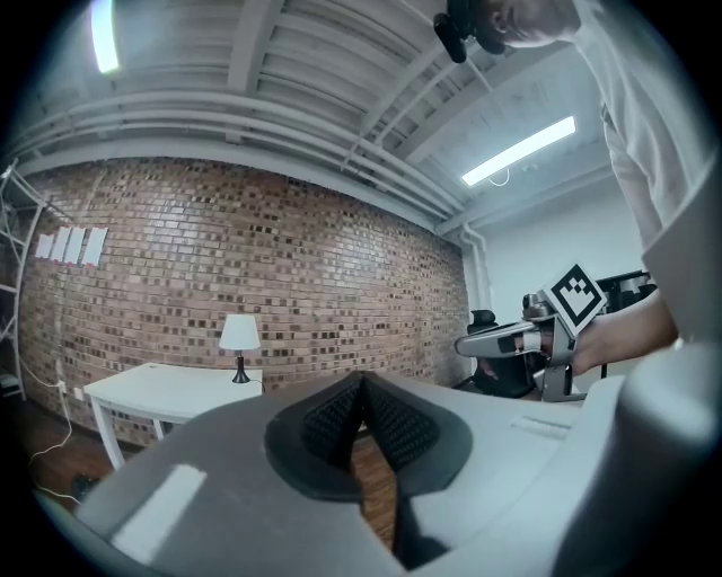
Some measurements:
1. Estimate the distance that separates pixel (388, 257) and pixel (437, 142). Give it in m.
1.29 m or so.
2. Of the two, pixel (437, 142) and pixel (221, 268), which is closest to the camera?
It looks like pixel (221, 268) is nearer.
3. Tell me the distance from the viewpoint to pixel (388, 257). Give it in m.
The camera is 1.82 m from pixel (388, 257).
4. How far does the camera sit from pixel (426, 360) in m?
Roughly 1.87 m from the viewpoint.
